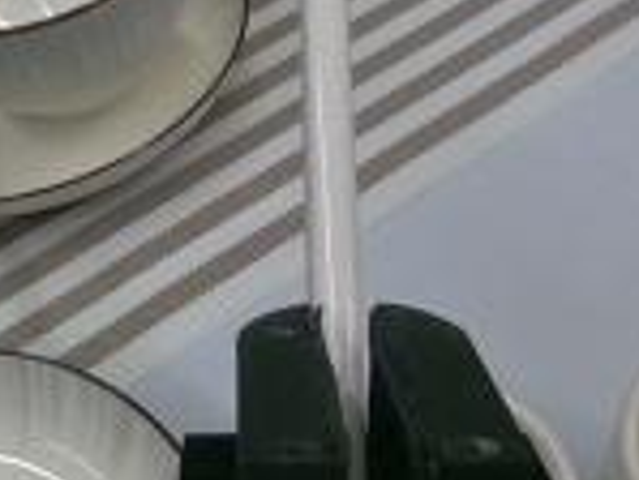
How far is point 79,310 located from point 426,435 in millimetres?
254

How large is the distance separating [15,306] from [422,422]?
26.5 centimetres

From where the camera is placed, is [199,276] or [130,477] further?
[199,276]

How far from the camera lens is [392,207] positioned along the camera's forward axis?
0.33 metres

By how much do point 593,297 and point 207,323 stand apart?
0.12 meters

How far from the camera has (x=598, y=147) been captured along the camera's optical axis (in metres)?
0.34

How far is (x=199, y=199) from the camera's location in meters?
0.34

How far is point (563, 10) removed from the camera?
39.4cm

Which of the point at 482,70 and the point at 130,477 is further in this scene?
the point at 482,70

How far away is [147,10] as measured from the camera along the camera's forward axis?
1.055 feet

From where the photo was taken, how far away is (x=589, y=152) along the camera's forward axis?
0.34m

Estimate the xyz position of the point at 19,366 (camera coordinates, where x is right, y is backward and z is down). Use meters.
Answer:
(-0.085, -0.256, 0.036)

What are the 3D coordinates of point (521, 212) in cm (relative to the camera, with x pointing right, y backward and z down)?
(6.9, -32.7, -0.9)

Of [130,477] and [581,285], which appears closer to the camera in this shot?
[130,477]

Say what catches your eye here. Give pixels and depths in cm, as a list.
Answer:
- striped mat (220, 225): 33.5 cm

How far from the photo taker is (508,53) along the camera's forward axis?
0.38 m

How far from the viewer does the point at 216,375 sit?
11.60 inches

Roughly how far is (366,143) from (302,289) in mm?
70
